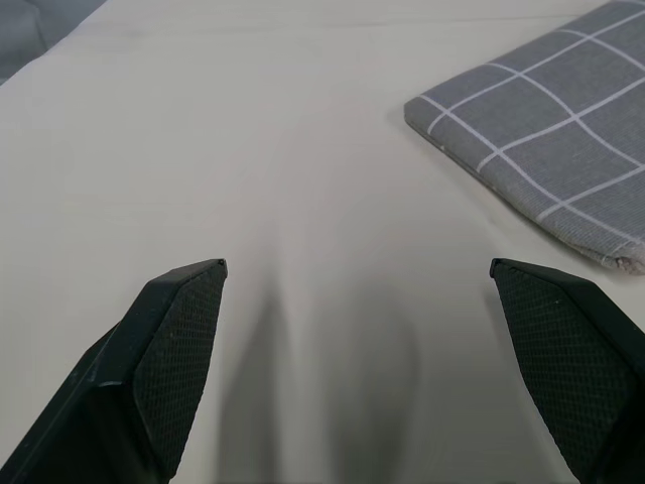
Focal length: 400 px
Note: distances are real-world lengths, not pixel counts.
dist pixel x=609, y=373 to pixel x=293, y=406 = 7.3 centimeters
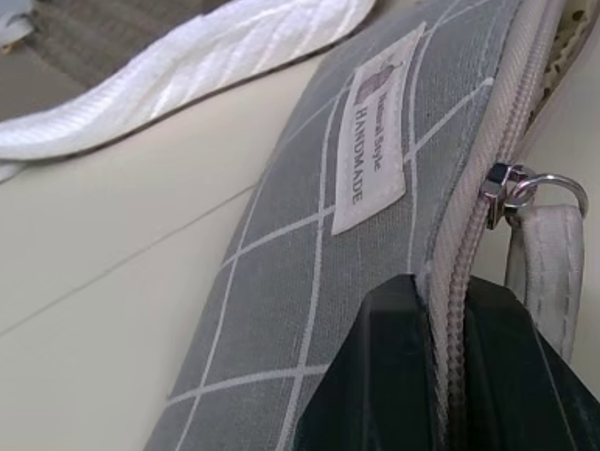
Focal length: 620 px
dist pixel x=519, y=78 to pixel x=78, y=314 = 18.3 centimeters
